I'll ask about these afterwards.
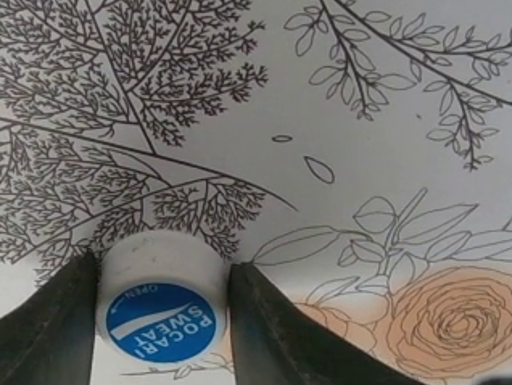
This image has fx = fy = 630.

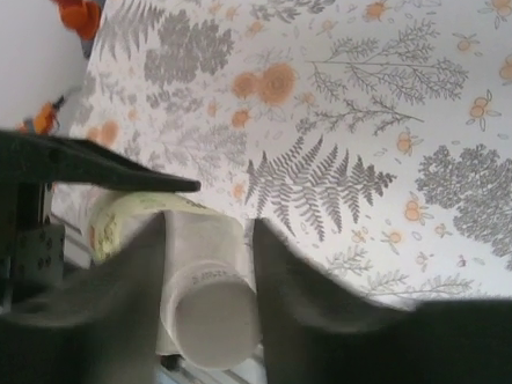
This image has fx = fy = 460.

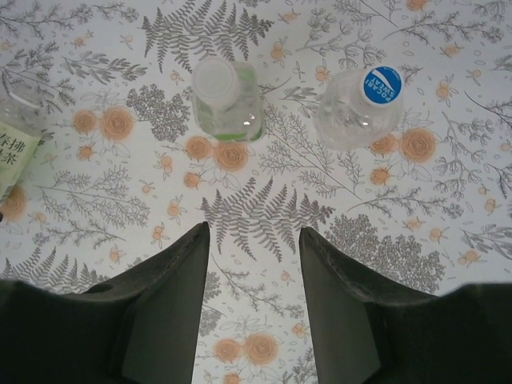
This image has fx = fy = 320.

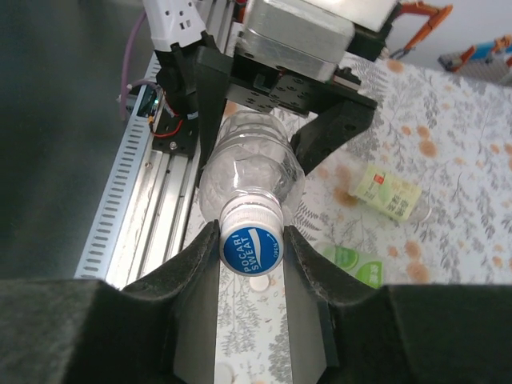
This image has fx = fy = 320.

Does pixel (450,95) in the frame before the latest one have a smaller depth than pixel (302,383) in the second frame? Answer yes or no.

no

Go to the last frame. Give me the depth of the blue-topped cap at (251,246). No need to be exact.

0.14m

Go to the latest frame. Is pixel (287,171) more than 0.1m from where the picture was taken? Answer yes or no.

yes

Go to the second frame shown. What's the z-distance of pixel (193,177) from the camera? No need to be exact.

0.54m

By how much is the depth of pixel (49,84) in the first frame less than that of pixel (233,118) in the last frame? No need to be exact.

0.11m

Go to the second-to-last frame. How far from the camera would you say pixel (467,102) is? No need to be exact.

0.36m

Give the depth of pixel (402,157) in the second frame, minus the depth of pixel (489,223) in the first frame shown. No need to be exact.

0.26m

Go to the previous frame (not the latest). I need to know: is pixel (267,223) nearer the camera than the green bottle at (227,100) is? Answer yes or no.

no

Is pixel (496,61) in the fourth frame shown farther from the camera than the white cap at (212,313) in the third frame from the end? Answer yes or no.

yes

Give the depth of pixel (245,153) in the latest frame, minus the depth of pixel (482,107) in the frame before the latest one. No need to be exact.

-0.18m

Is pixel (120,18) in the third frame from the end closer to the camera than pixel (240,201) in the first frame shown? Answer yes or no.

no

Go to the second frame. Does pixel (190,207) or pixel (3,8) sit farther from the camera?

pixel (3,8)

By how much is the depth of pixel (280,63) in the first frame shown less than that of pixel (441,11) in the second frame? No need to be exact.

0.27m

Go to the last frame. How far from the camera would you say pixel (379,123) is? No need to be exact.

0.63m

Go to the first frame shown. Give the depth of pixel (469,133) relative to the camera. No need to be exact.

0.13m

